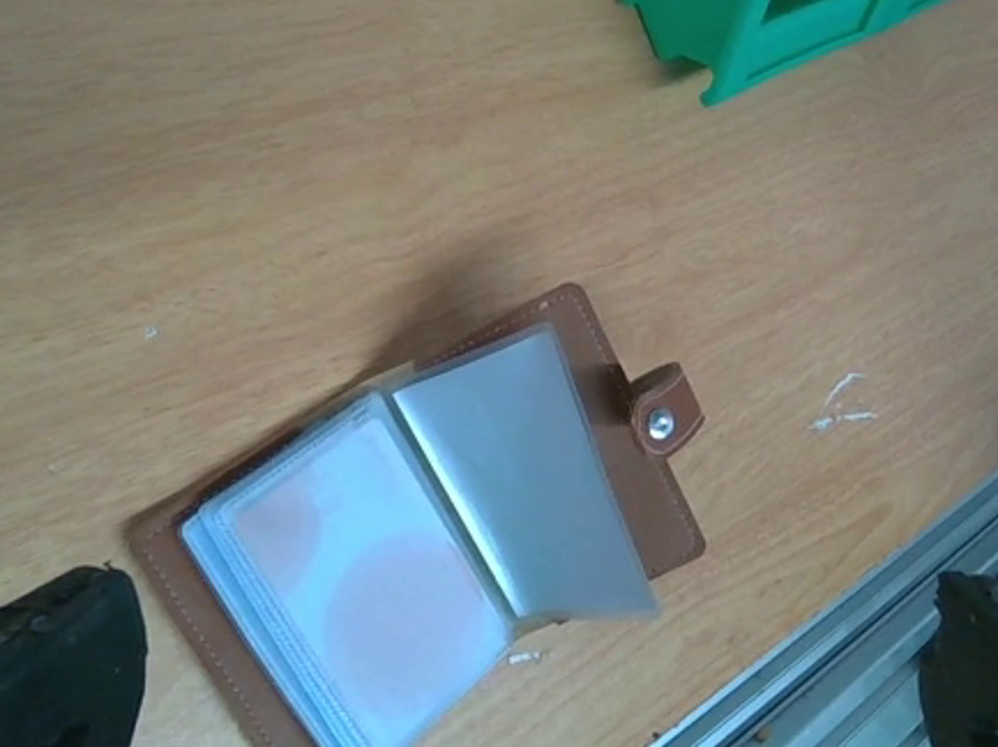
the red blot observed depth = 26.5 centimeters.
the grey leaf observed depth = 27.9 centimeters.
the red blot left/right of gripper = Left.
